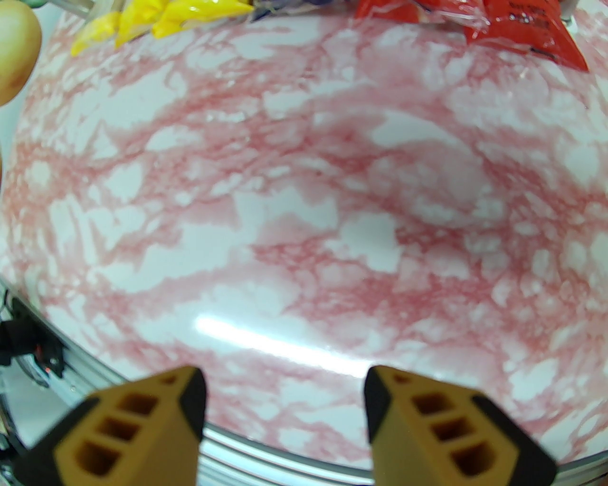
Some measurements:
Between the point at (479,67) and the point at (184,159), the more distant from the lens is the point at (184,159).
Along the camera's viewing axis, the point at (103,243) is 12.1 inches out.
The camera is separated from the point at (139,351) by 11.2 inches.
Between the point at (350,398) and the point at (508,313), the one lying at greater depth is the point at (350,398).
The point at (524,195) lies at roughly 7.1 inches from the camera.
